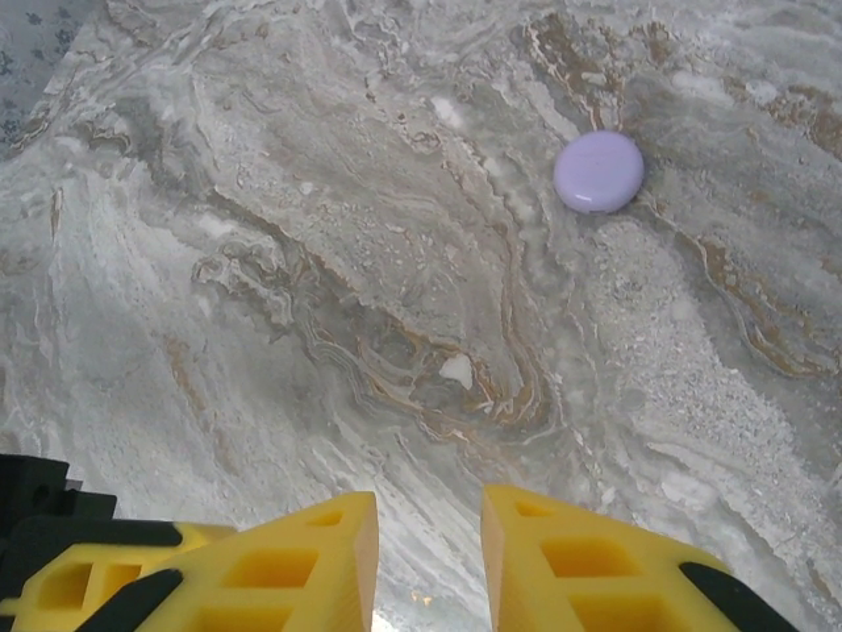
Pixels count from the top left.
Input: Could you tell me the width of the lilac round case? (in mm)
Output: 48 millimetres
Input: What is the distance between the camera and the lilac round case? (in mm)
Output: 288 millimetres
